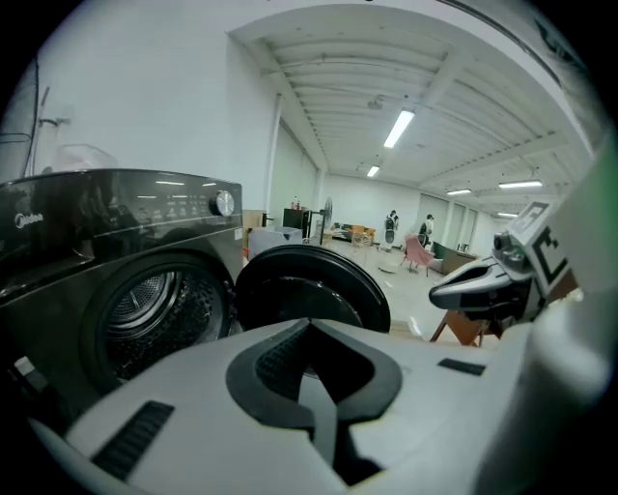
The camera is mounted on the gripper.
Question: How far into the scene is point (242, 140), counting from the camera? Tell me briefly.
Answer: The distance between the lens and point (242, 140) is 48.1 in.

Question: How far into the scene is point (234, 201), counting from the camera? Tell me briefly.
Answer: The distance between the lens and point (234, 201) is 15.5 in.

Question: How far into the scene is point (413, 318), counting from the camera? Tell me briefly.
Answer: The distance between the lens and point (413, 318) is 62.0 in.

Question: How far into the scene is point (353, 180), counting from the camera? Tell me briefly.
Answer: The distance between the lens and point (353, 180) is 220.9 in.

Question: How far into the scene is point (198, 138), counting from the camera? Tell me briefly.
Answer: The distance between the lens and point (198, 138) is 30.4 in.

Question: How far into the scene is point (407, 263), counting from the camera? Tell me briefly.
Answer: The distance between the lens and point (407, 263) is 156.6 in.

